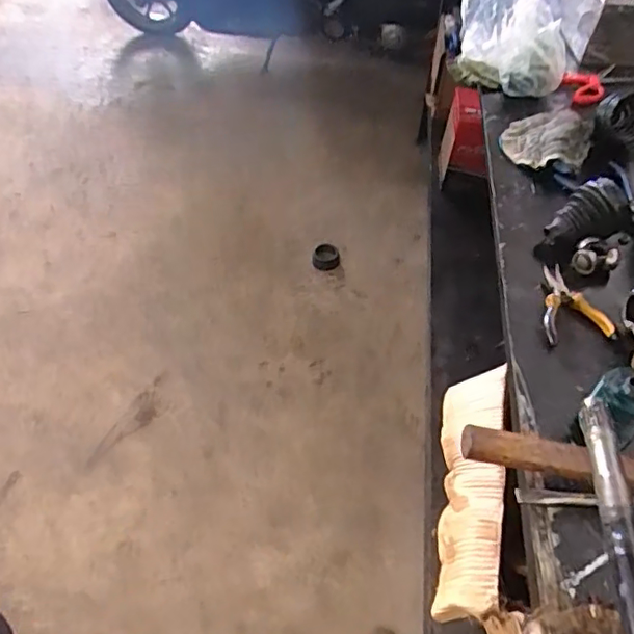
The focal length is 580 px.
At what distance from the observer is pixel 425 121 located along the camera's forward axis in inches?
107.17

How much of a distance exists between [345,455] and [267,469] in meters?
0.228

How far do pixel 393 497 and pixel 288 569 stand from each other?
12.71 inches

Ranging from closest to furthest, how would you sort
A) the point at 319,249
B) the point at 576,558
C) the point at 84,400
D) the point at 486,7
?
the point at 576,558 < the point at 486,7 < the point at 84,400 < the point at 319,249

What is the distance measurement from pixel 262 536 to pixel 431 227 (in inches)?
47.26

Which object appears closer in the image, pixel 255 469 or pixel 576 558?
pixel 576 558

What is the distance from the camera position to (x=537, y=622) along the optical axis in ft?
1.584

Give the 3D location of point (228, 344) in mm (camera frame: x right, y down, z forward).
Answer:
(-293, 91, 1889)

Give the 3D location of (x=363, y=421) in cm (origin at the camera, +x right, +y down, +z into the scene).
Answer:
(13.3, 30.3, 169.4)

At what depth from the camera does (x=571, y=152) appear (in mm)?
917

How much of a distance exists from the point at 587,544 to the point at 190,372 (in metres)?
1.418

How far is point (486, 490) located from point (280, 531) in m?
0.704

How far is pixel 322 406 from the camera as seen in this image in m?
1.728

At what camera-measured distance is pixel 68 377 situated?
174.5 centimetres

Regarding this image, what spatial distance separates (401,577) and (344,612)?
0.158 metres

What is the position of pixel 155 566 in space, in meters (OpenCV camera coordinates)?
(-0.385, 0.594, 1.371)

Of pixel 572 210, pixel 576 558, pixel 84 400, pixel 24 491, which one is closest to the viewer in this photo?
pixel 576 558

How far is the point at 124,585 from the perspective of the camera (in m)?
1.338

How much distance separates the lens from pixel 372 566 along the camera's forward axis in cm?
140.6

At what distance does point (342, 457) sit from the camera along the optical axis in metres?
1.614

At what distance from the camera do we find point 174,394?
1745mm

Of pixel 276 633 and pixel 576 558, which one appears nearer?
pixel 576 558

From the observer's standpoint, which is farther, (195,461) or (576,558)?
(195,461)
